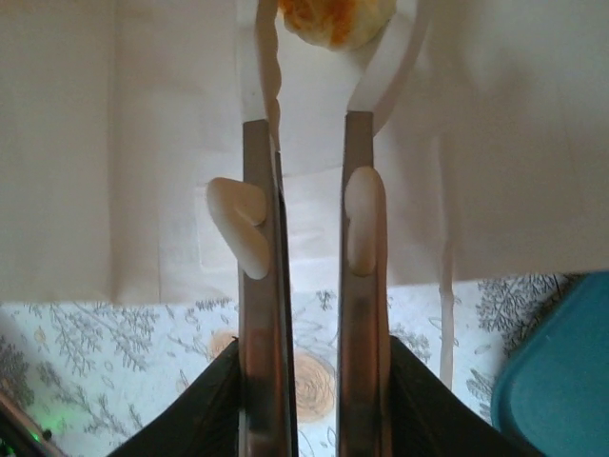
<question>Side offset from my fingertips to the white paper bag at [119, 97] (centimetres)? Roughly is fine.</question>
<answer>11 cm to the left</answer>
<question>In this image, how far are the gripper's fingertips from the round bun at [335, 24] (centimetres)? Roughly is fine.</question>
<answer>Around 13 cm</answer>
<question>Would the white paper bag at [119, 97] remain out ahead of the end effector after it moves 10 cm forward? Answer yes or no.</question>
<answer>Yes</answer>
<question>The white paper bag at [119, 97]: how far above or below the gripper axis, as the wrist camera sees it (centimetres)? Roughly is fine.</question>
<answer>4 cm up</answer>
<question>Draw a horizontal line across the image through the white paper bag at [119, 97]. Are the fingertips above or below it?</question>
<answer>Below</answer>
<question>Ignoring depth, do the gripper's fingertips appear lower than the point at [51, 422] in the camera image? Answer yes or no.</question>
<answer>No</answer>
